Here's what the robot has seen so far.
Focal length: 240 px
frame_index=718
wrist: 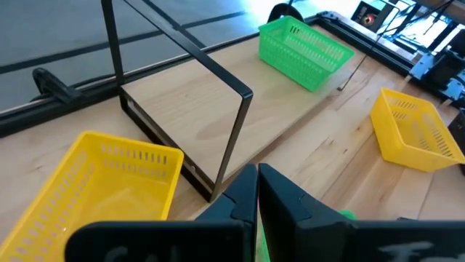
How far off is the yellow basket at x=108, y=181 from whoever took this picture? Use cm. 28.1
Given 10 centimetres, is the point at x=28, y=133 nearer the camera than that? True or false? False.
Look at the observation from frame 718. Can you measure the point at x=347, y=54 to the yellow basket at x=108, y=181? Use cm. 45.1
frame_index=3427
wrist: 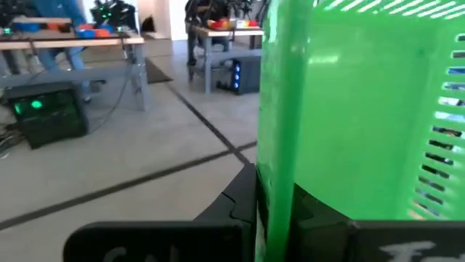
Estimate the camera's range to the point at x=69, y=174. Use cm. 188.1
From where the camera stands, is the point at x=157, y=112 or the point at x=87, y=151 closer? point at x=87, y=151
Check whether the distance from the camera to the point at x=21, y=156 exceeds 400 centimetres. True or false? False.
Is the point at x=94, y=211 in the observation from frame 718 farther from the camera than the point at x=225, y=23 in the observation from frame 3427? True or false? False.
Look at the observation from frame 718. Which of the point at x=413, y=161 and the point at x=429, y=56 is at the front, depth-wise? point at x=413, y=161
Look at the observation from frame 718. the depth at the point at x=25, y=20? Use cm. 179.6
